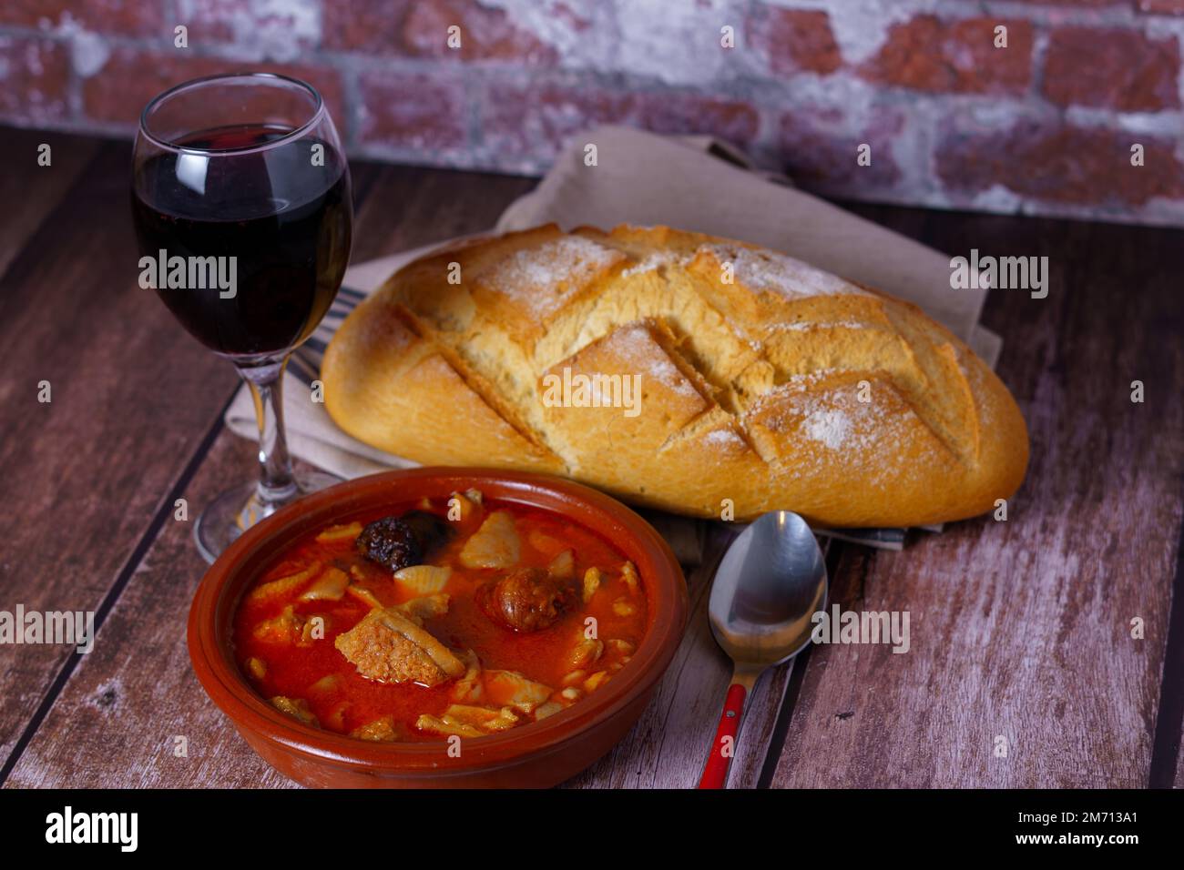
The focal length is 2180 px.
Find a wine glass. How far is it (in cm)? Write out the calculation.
Position in the image: (245, 247)
Opposite edges: (235, 75), (260, 516)
Size in pixels = √((260 − 235)² + (516 − 75)²) = 442 px
True size ≈ 14.8 cm
Distance = focal length × true size ÷ size in pixels = 2180 × 14.8 ÷ 442 = 73.0 cm
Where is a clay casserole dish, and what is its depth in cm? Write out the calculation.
Position in the image: (430, 759)
Opposite edges: (192, 660), (682, 631)
Size in pixels = √((682 − 192)² + (660 − 631)²) = 491 px
True size ≈ 15.1 cm
Distance = focal length × true size ÷ size in pixels = 2180 × 15.1 ÷ 491 = 67.0 cm
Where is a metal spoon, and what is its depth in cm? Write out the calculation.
Position in the image: (760, 614)
Opposite edges: (710, 787), (791, 512)
Size in pixels = √((791 − 710)² + (787 − 512)²) = 287 px
True size ≈ 9.6 cm
Distance = focal length × true size ÷ size in pixels = 2180 × 9.6 ÷ 287 = 72.9 cm
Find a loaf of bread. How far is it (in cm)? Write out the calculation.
Position in the image: (678, 381)
Opposite edges: (336, 334), (1023, 429)
Size in pixels = √((1023 − 336)² + (429 − 334)²) = 694 px
True size ≈ 24.6 cm
Distance = focal length × true size ÷ size in pixels = 2180 × 24.6 ÷ 694 = 77.3 cm
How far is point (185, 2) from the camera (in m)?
1.034
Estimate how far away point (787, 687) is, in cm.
72.1
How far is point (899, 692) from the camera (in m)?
0.719
